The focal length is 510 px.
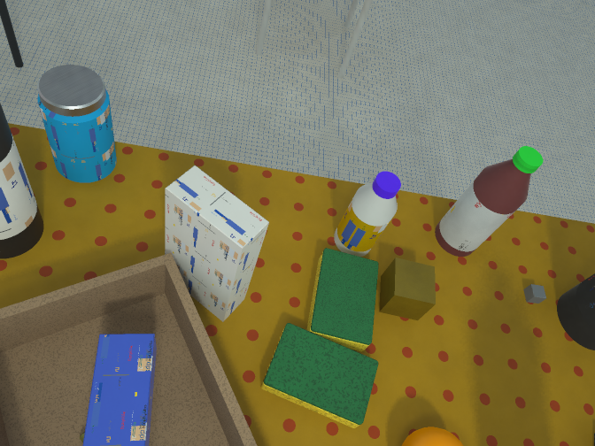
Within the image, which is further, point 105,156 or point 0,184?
point 105,156

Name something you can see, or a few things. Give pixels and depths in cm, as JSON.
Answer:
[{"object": "sponge", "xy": [320, 375], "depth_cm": 54.4}, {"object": "block", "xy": [535, 294], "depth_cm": 67.4}, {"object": "box", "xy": [212, 240], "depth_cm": 46.2}]

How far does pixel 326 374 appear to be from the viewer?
54.5cm

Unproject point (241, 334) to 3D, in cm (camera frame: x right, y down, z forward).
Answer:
(-6.4, 12.7, 57.5)

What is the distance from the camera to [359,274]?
61.6 centimetres

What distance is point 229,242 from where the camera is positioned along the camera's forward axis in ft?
1.455

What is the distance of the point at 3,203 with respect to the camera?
1.616 feet

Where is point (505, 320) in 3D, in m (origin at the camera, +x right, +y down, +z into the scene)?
(0.274, 0.129, 0.663)

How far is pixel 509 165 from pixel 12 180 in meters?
0.529

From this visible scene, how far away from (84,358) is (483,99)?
91.67 inches

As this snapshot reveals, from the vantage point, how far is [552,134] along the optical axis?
2.401 m

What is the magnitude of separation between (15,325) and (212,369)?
19.0 centimetres

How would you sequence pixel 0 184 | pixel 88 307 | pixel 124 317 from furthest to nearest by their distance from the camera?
pixel 124 317 → pixel 88 307 → pixel 0 184

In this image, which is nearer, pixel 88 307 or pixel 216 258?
pixel 216 258

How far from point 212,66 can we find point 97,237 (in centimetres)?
167.8

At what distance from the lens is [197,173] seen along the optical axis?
468 mm

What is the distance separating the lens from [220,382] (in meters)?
0.468

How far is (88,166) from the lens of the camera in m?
0.606
